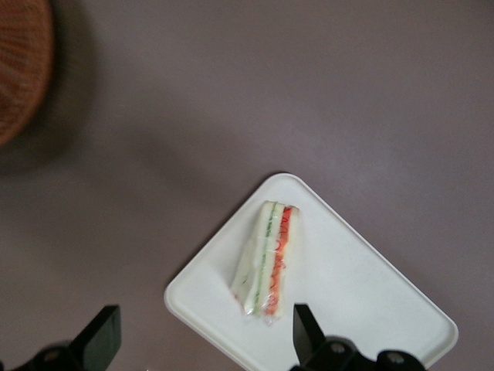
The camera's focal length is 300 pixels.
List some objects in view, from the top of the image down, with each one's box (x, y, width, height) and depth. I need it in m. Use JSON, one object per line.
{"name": "brown wicker basket", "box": [0, 0, 54, 145], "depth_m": 0.344}
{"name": "white tray", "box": [164, 174, 294, 197], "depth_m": 0.422}
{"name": "wrapped sandwich", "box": [231, 201, 68, 121], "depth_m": 0.386}

